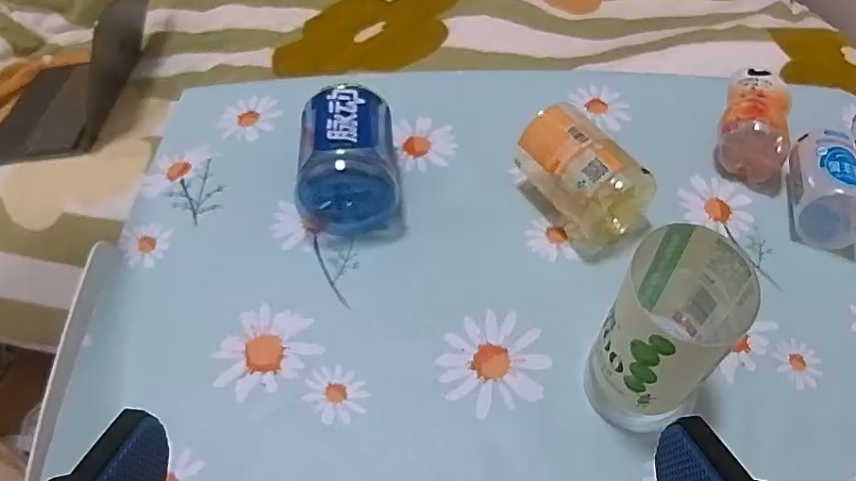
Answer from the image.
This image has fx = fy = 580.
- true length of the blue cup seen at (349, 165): 4.1 inches.
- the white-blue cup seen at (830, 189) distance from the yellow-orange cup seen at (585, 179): 7.2 inches.
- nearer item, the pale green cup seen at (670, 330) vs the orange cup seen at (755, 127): The pale green cup.
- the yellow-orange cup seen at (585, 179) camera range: 13.3 inches.
